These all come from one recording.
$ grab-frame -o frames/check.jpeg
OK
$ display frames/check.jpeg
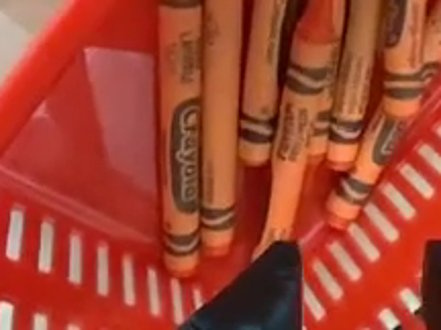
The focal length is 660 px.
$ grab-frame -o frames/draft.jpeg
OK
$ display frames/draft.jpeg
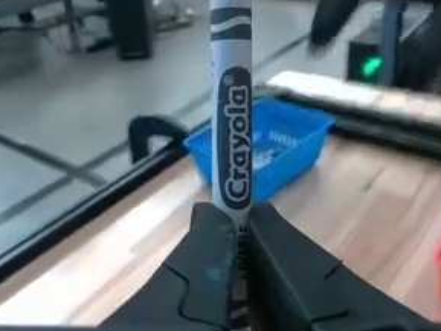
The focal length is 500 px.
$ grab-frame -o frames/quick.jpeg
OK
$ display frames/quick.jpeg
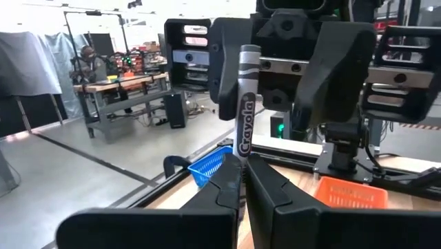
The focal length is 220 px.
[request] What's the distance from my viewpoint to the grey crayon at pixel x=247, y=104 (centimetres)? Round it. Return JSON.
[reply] {"value_cm": 10}
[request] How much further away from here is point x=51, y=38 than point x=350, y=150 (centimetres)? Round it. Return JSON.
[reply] {"value_cm": 344}
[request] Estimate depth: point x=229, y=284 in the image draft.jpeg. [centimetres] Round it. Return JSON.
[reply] {"value_cm": 7}
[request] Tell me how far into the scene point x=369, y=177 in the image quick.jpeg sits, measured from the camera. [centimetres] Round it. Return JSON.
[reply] {"value_cm": 50}
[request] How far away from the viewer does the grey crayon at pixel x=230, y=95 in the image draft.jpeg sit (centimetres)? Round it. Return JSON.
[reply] {"value_cm": 10}
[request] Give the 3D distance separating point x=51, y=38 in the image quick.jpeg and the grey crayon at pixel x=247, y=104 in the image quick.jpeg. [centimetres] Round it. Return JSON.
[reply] {"value_cm": 516}
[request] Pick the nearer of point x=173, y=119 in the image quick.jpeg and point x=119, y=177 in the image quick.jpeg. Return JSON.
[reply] {"value": "point x=119, y=177 in the image quick.jpeg"}
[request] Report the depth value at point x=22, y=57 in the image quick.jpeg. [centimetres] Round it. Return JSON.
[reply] {"value_cm": 351}
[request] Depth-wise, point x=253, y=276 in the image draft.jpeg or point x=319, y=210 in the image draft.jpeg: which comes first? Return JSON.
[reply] {"value": "point x=253, y=276 in the image draft.jpeg"}
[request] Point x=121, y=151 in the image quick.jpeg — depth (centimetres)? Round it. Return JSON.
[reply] {"value_cm": 304}
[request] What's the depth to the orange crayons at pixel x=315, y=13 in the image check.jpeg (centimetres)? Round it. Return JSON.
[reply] {"value_cm": 14}
